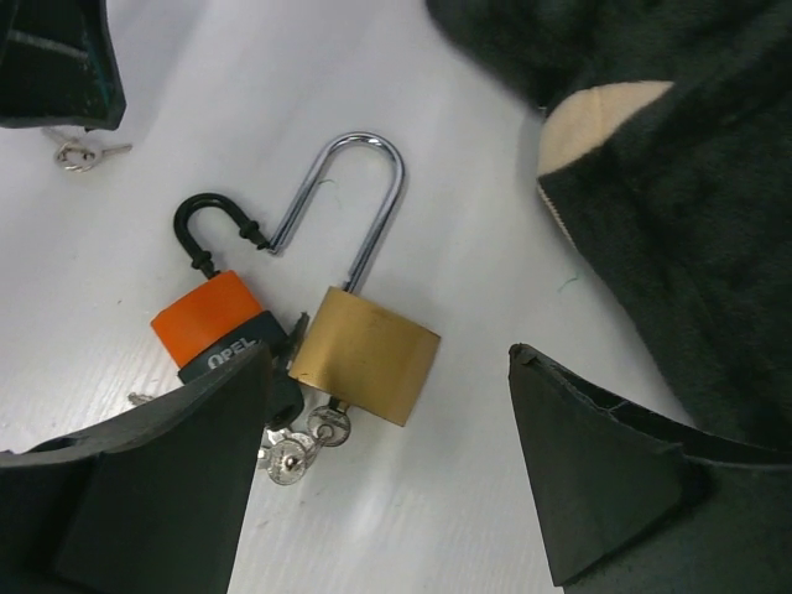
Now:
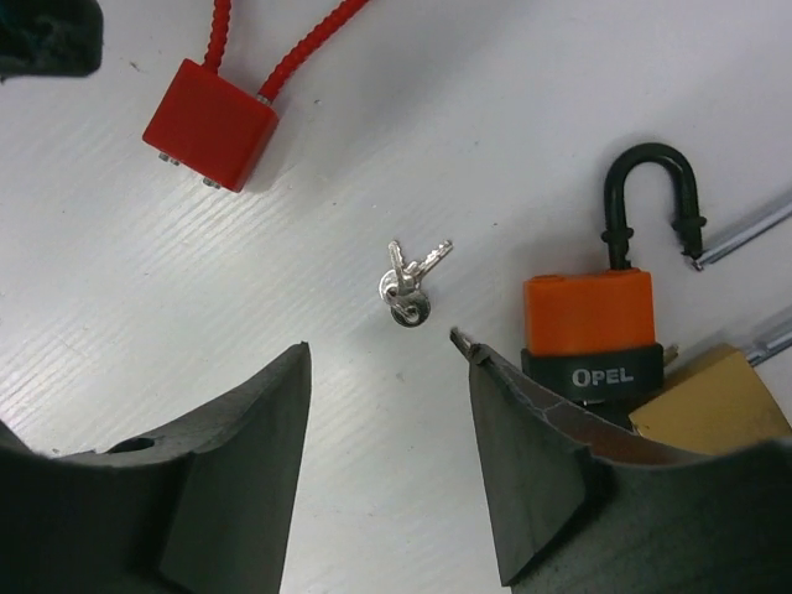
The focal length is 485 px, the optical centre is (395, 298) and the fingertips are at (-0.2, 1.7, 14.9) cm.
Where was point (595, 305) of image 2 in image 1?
[200, 307]
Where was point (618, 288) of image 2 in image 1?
[210, 289]
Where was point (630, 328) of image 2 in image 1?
[236, 309]
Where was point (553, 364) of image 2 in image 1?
[194, 364]
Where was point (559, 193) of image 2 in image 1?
[155, 258]
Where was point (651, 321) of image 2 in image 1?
[251, 297]
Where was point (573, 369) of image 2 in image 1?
[207, 359]
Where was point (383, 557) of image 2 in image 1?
out of view
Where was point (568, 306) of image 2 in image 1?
[181, 318]
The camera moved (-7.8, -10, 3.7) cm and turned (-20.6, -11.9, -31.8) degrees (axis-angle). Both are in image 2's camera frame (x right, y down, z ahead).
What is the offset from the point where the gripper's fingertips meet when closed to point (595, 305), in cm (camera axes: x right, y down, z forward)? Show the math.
Match in image 1: (200, 307)
Lens distortion: small
Corrected for the turn = (200, 307) rotated by (20.6, 11.9, 31.8) degrees = (367, 55)
Disparity in y = 55 − 305 = -250 px
Pixels from centre = 55 − 298 = -243 px
Depth = (focal length × move down − pixels from centre × move ahead) / disparity = (485 × (-10) − (-243) × 3.7) / (-250) = (-4850 − (-899.1)) / (-250) = -3950.9 / (-250) = 15.8 cm
Right of the camera = (x − centre x) × depth / focal length = (595 − 395) × 15.8 / 485 = 6.5 cm
Down from the camera = (y − centre y) × depth / focal length = (305 − 298) × 15.8 / 485 = 0.2 cm
Offset = (right, down, depth) − fingertips = (6.5, 0.2, 15.8) − (-0.2, 1.7, 14.9) = (6.7, -1.5, 0.9) cm
Between the fingers? no
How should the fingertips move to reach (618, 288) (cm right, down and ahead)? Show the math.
Match in image 1: (210, 289)
Lens distortion: small
Corrected for the turn = (210, 289) rotated by (20.6, 11.9, 31.8) degrees = (384, 42)
Disparity in y = 42 − 288 = -246 px
Pixels from centre = 42 − 298 = -256 px
Depth = (focal length × move down − pixels from centre × move ahead) / disparity = (485 × (-10) − (-256) × 3.7) / (-246) = (-4850 − (-947.2)) / (-246) = -3902.8 / (-246) = 15.9 cm
Right of the camera = (x − centre x) × depth / focal length = (618 − 395) × 15.9 / 485 = 7.3 cm
Down from the camera = (y − centre y) × depth / focal length = (288 − 298) × 15.9 / 485 = -0.3 cm
Offset = (right, down, depth) − fingertips = (7.3, -0.3, 15.9) − (-0.2, 1.7, 14.9) = (7.5, -2.0, 1.0) cm
Between the fingers? no
